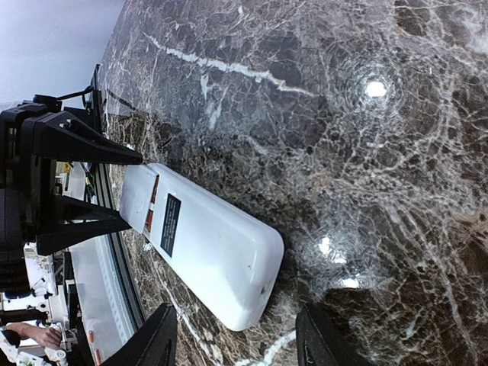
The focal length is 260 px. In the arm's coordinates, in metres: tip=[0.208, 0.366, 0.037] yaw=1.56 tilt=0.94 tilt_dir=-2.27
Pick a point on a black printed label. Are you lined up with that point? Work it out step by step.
Black printed label: at (173, 205)
Spot straight below the gripper: (264, 305)
Offset right in the picture ≈ -0.065 m
Offset up in the picture ≈ 0.044 m
Picture right, in the arm's axes = (cos(yaw), sin(yaw)) = (cos(1.56), sin(1.56)) = (0.011, 1.000)
Picture up, in the arm's axes = (-sin(yaw), cos(yaw)) = (-1.000, 0.011)
Move = offset right × picture right + offset up × picture up = -0.065 × (0.011, 1.000) + 0.044 × (-1.000, 0.011) = (-0.045, -0.065) m
New position = tip + move = (0.208, 0.366) + (-0.045, -0.065) = (0.163, 0.301) m
Distance to move = √((-0.045)² + (-0.065)²) = 0.079 m
Lined up (within 0.02 m)? 0.079 ≥ 0.02, so no
